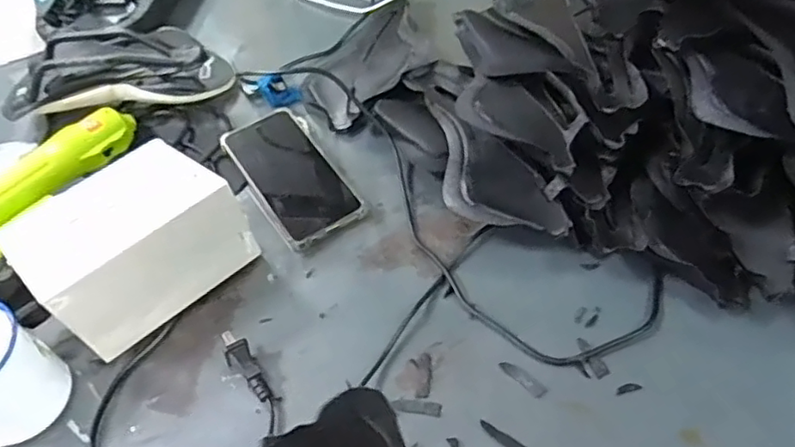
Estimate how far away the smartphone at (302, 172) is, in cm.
58.7
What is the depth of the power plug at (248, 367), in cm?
47.9
